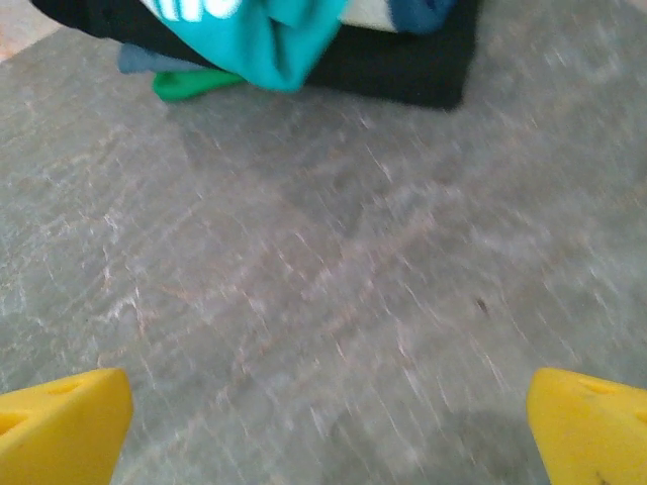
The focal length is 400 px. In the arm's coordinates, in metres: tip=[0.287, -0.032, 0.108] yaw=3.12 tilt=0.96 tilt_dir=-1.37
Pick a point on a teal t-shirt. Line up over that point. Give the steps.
Teal t-shirt: pixel (266, 40)
Where the gripper would land: (395, 412)
Gap right in the image ≈ -0.027 m
Gap up in the image ≈ 0.138 m
Image right, in the arm's axes = (cos(yaw), sin(yaw)) = (cos(3.12), sin(3.12)) = (-1.000, 0.022)
Image up, in the arm's axes = (-sin(yaw), cos(yaw)) = (-0.022, -1.000)
Move = gap right × image right + gap up × image up = -0.027 × (-1.000, 0.022) + 0.138 × (-0.022, -1.000) = (0.024, -0.139) m
New position = tip + move = (0.287, -0.032) + (0.024, -0.139) = (0.311, -0.171) m
Distance to move = √(0.024² + (-0.139)²) = 0.141 m
Lined up already (within 0.02 m)? 0.141 ≥ 0.02, so no
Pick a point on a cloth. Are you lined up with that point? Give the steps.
Cloth: pixel (133, 60)
Where the gripper would land: (395, 412)
Gap right in the image ≈ -0.163 m
Gap up in the image ≈ 0.237 m
Image right, in the arm's axes = (cos(yaw), sin(yaw)) = (cos(3.12), sin(3.12)) = (-1.000, 0.022)
Image up, in the arm's axes = (-sin(yaw), cos(yaw)) = (-0.022, -1.000)
Move = gap right × image right + gap up × image up = -0.163 × (-1.000, 0.022) + 0.237 × (-0.022, -1.000) = (0.158, -0.241) m
New position = tip + move = (0.287, -0.032) + (0.158, -0.241) = (0.445, -0.273) m
Distance to move = √(0.158² + (-0.241)²) = 0.288 m
Lined up (within 0.02 m)? 0.288 ≥ 0.02, so no
